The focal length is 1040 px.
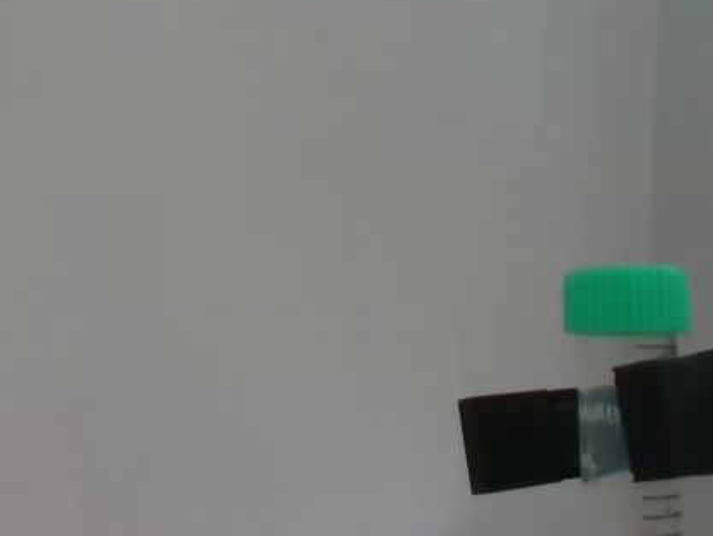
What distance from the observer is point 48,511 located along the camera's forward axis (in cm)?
52.1

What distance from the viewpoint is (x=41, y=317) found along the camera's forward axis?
0.514 metres

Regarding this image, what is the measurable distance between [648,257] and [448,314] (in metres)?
0.383

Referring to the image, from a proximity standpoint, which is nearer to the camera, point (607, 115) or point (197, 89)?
point (197, 89)

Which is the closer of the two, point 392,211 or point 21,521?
point 21,521

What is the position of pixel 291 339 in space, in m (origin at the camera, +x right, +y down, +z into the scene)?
(-0.041, 0.046, 0.661)

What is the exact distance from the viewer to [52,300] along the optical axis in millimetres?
518

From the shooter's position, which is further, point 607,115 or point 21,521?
point 607,115

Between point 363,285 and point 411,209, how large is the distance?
0.258 feet

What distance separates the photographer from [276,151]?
0.645 meters

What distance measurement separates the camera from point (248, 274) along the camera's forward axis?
2.061 ft

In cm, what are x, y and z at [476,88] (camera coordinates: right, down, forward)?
(9.5, -14.3, 82.8)

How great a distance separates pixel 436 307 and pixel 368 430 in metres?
0.119

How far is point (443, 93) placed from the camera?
790 millimetres

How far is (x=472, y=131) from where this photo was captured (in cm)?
82.5

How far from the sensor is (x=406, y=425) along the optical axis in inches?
30.06

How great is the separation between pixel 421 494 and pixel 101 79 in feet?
1.323

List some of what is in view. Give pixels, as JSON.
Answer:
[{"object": "tube", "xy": [606, 358]}]
